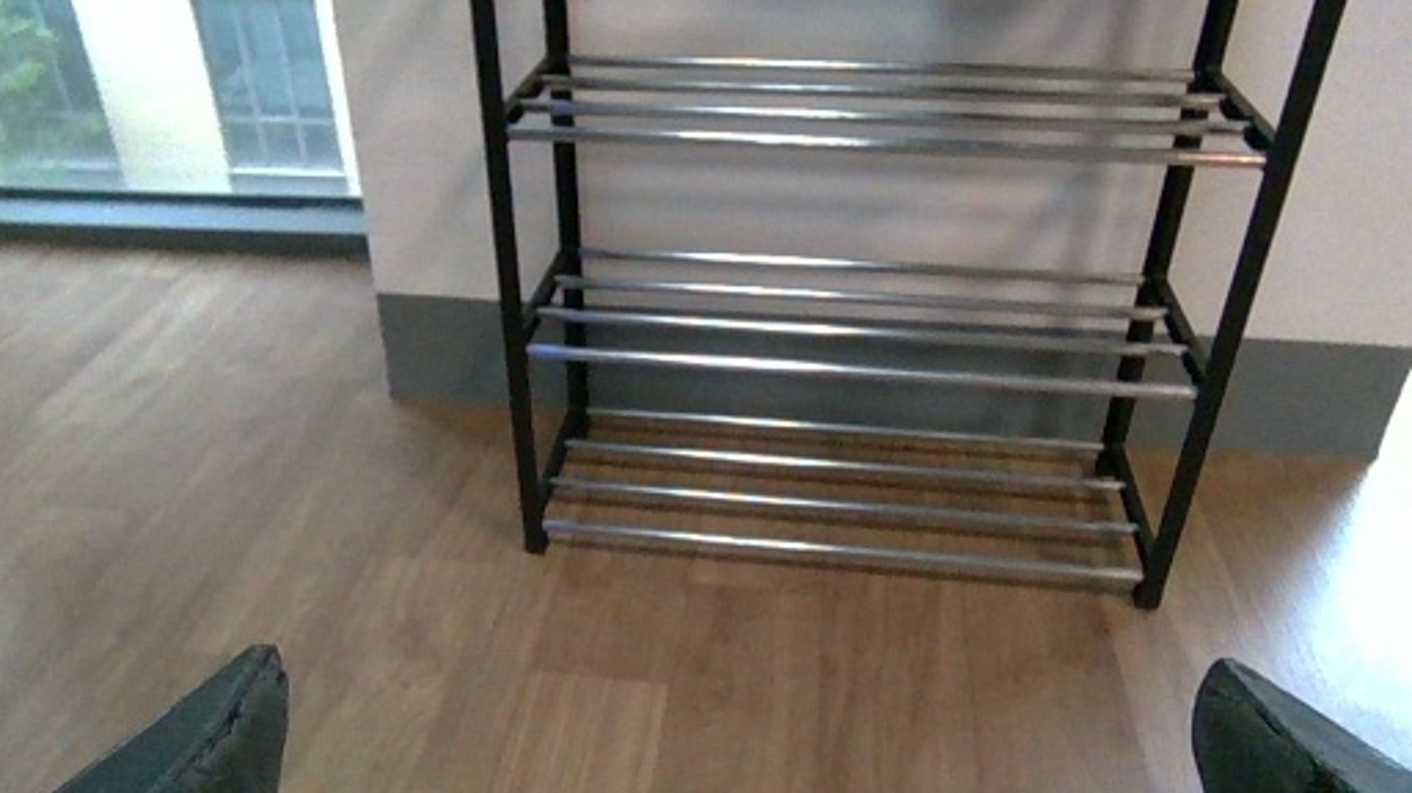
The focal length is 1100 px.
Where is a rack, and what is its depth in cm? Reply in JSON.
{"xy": [758, 483], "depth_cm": 101.1}
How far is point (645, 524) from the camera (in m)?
0.955
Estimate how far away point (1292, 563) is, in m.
0.904
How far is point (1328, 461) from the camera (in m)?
1.028
